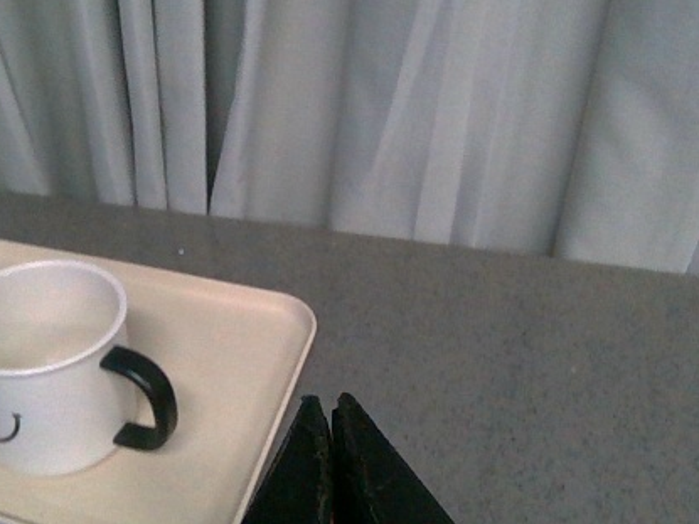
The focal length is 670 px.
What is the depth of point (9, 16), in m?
0.549
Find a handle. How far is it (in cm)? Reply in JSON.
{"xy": [123, 361], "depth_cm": 33.2}
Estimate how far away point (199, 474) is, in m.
0.369
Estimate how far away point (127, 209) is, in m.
0.620
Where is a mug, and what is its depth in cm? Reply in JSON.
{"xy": [32, 336], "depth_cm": 39.2}
